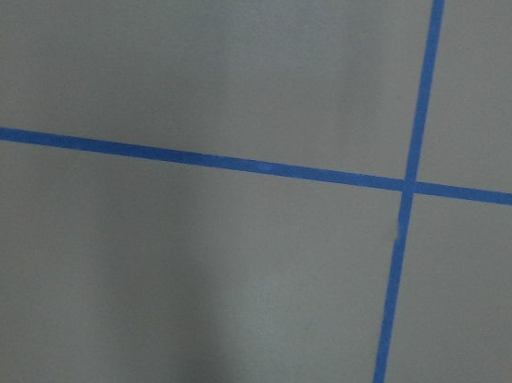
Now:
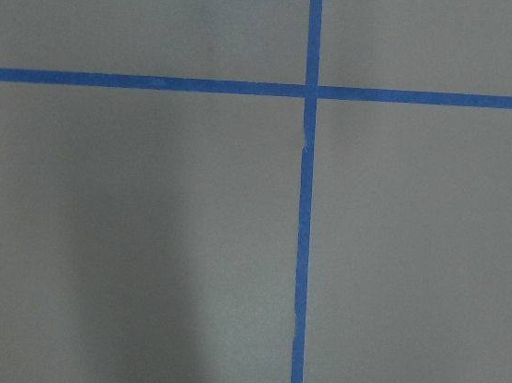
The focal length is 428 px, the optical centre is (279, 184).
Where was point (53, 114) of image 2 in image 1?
[165, 189]
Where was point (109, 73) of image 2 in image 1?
[222, 155]
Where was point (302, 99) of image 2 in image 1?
[399, 193]
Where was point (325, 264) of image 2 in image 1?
[405, 350]
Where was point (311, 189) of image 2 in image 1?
[399, 278]
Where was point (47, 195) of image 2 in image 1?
[150, 265]
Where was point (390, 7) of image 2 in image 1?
[491, 113]
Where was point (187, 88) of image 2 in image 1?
[293, 174]
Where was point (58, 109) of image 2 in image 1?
[170, 185]
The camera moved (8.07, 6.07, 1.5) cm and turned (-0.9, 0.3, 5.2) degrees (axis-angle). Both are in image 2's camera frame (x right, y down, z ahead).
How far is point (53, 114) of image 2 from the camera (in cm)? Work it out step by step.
Match in image 1: (165, 189)
Lens distortion: small
With the camera's turn undone = (165, 189) rotated by (0.9, -0.3, -5.2) degrees = (163, 193)
Parallax in x = 163 - 53 = 110 px
Pixels from centre = 163 - 279 = -116 px
Depth = (focal length · move right - pixels from centre · move ahead) / parallax = (428 · 8.07 - (-116) · 1.5) / 110 = (3453.96 - (-174)) / 110 = 3627.96 / 110 = 33.0 cm
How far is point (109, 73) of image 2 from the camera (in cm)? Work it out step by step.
Match in image 1: (222, 155)
Lens distortion: small
With the camera's turn undone = (222, 155) rotated by (0.9, -0.3, -5.2) degrees = (217, 154)
Parallax in x = 217 - 109 = 108 px
Pixels from centre = 217 - 279 = -62 px
Depth = (focal length · move right - pixels from centre · move ahead) / parallax = (428 · 8.07 - (-62) · 1.5) / 108 = (3453.96 - (-93)) / 108 = 3546.96 / 108 = 32.8 cm
